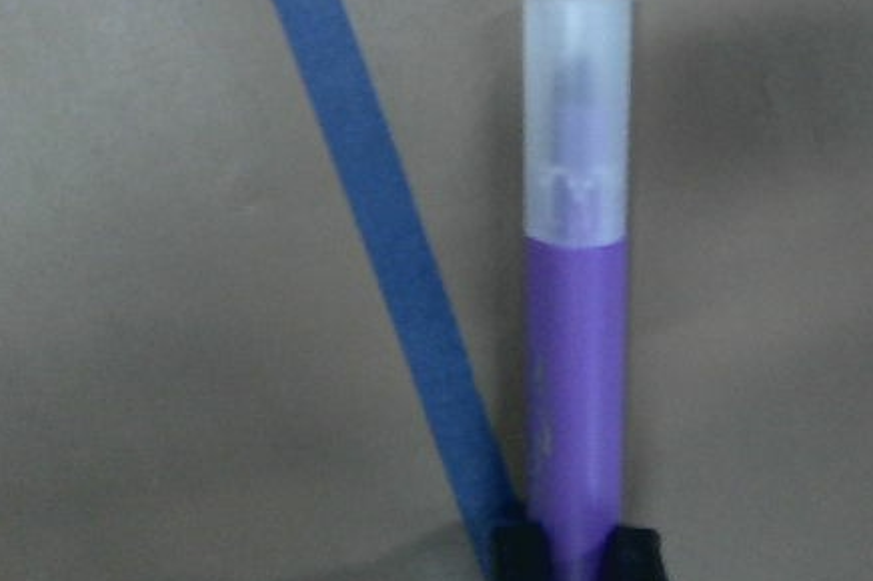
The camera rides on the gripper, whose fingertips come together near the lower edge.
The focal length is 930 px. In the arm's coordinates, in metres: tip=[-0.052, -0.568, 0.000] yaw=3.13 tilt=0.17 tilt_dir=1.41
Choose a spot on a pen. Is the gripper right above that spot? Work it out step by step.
Pen: at (575, 33)
Spot straight below the gripper: (582, 575)
Gap right in the image ≈ -0.002 m
Gap up in the image ≈ 0.092 m
Image right, in the arm's axes = (cos(yaw), sin(yaw)) = (cos(3.13), sin(3.13)) = (-1.000, 0.012)
Image up, in the arm's axes = (-sin(yaw), cos(yaw)) = (-0.012, -1.000)
Move = gap right * image right + gap up * image up = -0.002 * (-1.000, 0.012) + 0.092 * (-0.012, -1.000) = (0.001, -0.092) m
New position = tip + move = (-0.052, -0.568) + (0.001, -0.092) = (-0.051, -0.660) m
Distance to move = sqrt(0.001^2 + (-0.092)^2) = 0.092 m
Lined up (within 0.02 m)? 0.092 >= 0.02, so no
